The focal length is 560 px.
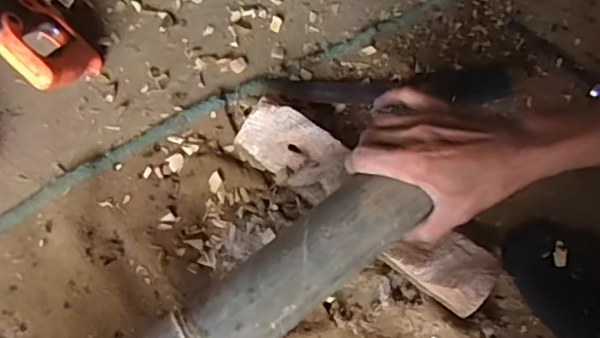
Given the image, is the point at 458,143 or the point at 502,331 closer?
the point at 458,143

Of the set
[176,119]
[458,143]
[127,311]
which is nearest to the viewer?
[458,143]

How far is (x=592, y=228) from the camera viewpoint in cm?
62.0

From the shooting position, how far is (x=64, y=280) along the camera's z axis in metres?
0.58

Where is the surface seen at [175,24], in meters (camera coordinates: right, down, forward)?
(-0.151, -0.175, 0.676)

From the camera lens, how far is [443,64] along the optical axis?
0.68 meters

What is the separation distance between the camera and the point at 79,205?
59.1 centimetres

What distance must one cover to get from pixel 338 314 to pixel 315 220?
0.15 m

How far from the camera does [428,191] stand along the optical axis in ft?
1.54

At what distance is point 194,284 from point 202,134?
0.546 feet

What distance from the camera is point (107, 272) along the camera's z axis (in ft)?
1.90

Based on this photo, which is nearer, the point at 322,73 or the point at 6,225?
the point at 6,225

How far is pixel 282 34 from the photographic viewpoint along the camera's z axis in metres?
0.68

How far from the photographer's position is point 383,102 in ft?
1.73

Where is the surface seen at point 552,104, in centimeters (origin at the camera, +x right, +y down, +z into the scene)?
(30.6, -7.8, 67.7)

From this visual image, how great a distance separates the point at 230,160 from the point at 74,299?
21.5 cm

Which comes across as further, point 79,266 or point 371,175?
point 79,266

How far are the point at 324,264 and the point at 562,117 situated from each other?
22.4 cm

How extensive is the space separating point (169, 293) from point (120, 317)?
2.11 inches

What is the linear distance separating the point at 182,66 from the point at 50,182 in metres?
0.20

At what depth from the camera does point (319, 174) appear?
575mm

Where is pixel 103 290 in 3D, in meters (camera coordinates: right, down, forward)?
(-0.201, 0.125, 0.573)

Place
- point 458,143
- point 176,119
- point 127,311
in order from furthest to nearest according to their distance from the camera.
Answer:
1. point 176,119
2. point 127,311
3. point 458,143
